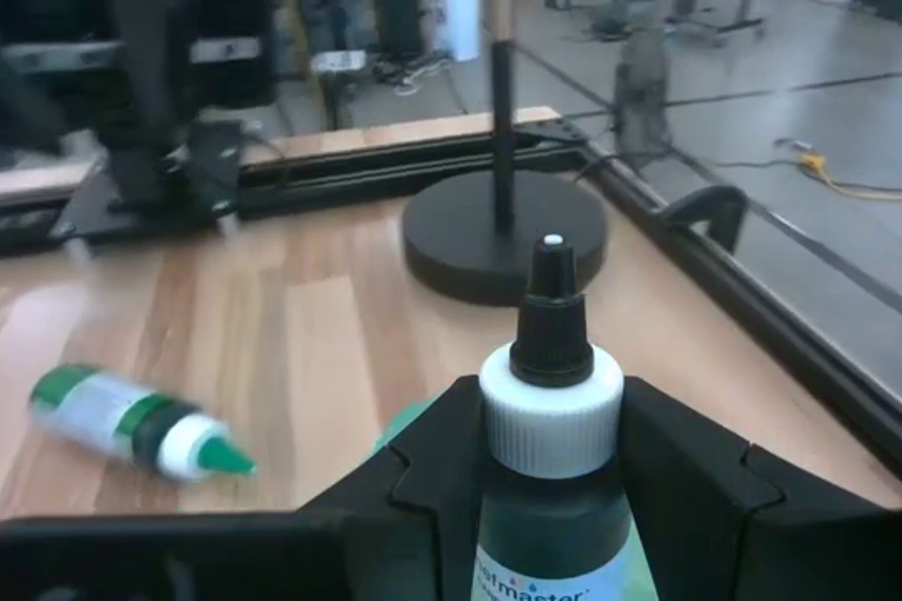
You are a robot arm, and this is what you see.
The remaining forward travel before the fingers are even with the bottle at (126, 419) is 12 centimeters.
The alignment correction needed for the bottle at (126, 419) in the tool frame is 18 centimeters to the left and 8 centimeters down.
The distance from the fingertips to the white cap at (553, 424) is 2 centimeters.
